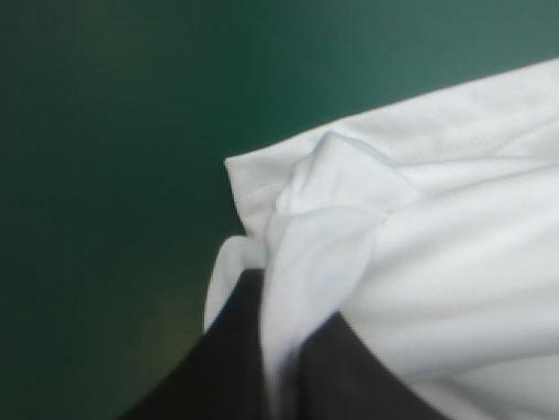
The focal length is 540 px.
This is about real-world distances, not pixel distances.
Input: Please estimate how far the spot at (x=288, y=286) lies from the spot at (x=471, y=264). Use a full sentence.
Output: The spot at (x=288, y=286) and the spot at (x=471, y=264) are 6.9cm apart.
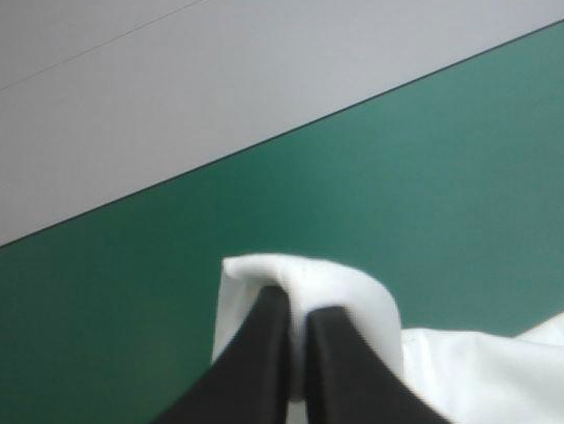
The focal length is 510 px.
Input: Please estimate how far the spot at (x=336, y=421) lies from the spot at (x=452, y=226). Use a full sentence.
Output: The spot at (x=336, y=421) and the spot at (x=452, y=226) are 21.1cm apart.
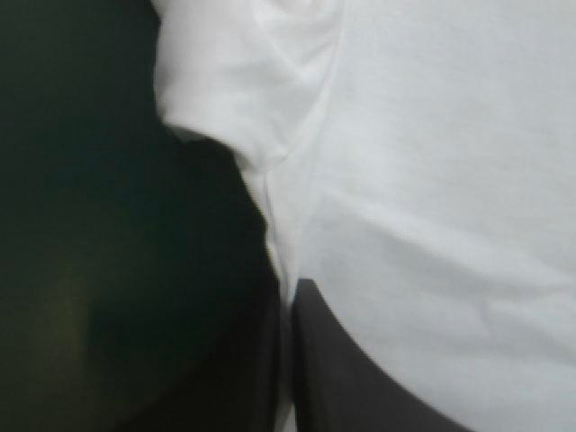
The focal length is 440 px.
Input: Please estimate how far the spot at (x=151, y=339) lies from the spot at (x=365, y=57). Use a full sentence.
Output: The spot at (x=151, y=339) and the spot at (x=365, y=57) are 10.3cm apart.
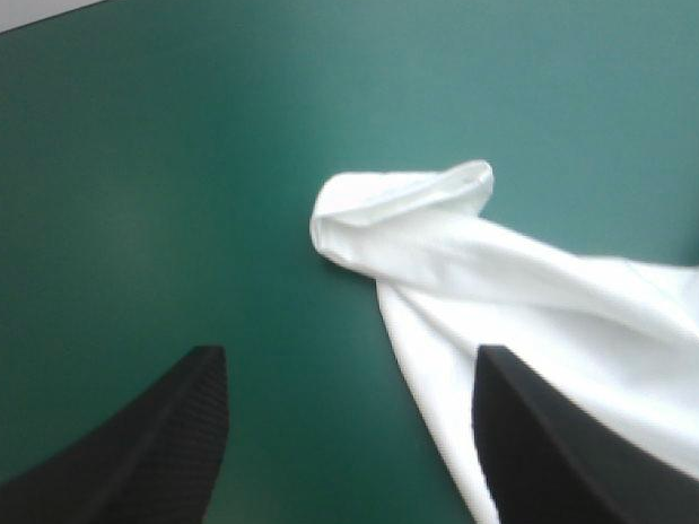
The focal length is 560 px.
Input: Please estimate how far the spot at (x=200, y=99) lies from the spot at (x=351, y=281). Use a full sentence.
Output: The spot at (x=200, y=99) and the spot at (x=351, y=281) are 15.0cm apart.
